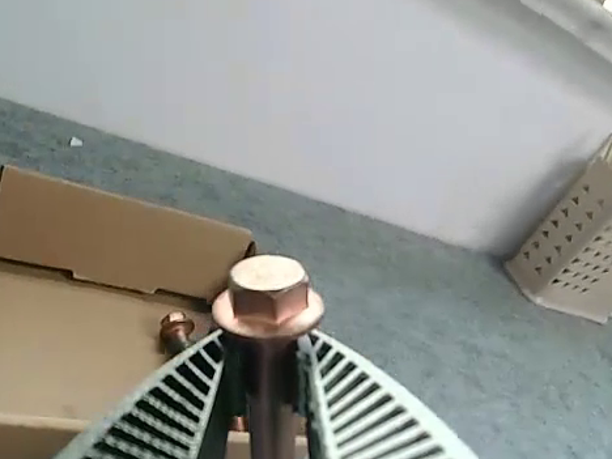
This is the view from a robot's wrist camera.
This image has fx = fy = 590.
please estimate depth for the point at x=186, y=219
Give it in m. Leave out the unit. 0.348
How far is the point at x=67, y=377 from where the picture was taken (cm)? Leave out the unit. 28.7
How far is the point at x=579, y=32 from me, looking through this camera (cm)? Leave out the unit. 50.7
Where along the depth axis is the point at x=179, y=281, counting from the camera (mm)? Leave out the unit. 363
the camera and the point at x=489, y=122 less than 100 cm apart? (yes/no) yes
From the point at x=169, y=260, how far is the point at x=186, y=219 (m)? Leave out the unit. 0.028
